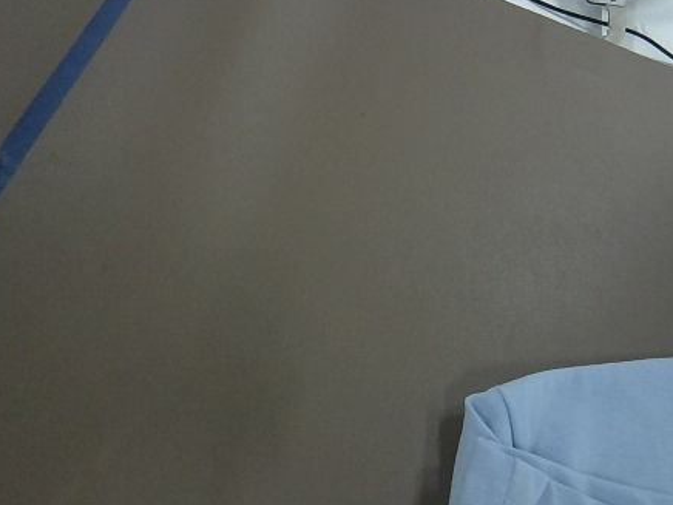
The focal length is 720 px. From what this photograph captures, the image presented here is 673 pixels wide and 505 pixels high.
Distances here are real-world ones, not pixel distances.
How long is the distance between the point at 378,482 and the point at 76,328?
11.6 cm

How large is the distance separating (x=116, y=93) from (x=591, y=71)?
0.244 m

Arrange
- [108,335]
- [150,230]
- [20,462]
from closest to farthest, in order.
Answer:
1. [20,462]
2. [108,335]
3. [150,230]

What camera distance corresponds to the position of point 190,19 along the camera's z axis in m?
0.328

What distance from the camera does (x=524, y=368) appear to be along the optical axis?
0.283 m

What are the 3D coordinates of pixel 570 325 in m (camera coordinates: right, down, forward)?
(0.098, 0.031, 0.298)

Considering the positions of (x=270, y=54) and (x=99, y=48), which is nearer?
(x=99, y=48)

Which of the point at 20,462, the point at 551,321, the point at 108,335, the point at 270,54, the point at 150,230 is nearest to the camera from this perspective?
the point at 20,462

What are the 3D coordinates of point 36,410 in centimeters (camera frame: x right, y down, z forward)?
(-9.5, 5.0, 23.7)

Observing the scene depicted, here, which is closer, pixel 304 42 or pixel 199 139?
pixel 199 139

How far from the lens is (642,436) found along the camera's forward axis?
280mm

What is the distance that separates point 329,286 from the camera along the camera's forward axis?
0.922ft

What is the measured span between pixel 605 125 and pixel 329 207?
0.530 ft

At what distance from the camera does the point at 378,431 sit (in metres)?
0.258

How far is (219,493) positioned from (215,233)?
9.5 centimetres

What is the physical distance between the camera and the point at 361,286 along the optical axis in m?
0.284

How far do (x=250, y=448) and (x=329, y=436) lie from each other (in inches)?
1.08

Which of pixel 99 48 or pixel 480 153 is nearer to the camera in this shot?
pixel 99 48

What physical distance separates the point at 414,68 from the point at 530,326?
139 millimetres

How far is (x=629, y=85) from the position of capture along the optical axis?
14.94 inches

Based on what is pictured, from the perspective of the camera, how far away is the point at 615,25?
550 mm

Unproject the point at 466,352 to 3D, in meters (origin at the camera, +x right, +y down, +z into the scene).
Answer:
(0.051, 0.039, 0.281)

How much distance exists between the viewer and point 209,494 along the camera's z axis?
0.775 feet
